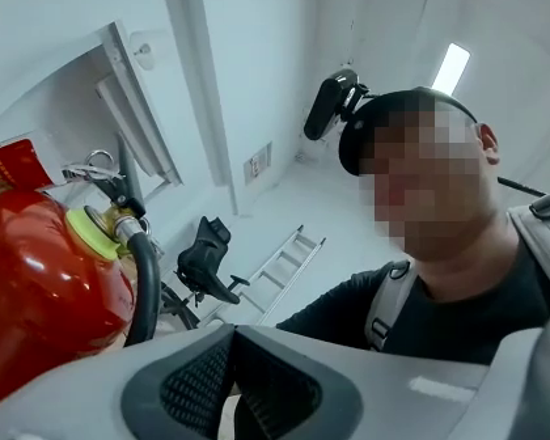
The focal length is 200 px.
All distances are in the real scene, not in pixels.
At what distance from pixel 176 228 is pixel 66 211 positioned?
1969mm

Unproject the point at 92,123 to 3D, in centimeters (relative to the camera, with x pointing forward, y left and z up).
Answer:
(75.1, 97.5, 56.7)

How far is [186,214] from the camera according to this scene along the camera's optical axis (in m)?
1.888

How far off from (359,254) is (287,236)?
96.5 cm

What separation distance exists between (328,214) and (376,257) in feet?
2.851

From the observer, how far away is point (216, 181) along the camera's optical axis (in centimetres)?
209.5

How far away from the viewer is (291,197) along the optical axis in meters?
2.990

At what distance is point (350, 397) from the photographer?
4.8 centimetres

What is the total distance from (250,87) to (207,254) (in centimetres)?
146.5

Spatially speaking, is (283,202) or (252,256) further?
(283,202)

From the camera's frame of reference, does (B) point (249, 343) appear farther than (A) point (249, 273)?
No

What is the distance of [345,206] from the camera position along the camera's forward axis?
2944 millimetres

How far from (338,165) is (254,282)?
7.130 feet

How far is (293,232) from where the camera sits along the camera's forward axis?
2654 mm

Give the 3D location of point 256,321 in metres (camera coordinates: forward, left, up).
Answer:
(1.912, 0.167, -1.055)

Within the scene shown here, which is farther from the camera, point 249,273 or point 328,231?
point 328,231

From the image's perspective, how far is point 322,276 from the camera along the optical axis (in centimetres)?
233.7

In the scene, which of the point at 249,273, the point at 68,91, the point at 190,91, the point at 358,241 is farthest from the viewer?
the point at 358,241

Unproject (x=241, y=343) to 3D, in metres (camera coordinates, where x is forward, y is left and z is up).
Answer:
(0.093, 0.015, -0.065)

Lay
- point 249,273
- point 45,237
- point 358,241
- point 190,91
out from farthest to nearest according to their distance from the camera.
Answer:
point 358,241 → point 249,273 → point 190,91 → point 45,237

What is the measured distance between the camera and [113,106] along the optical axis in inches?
20.27

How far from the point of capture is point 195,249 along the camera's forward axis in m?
1.475

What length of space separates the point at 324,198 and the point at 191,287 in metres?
2.270
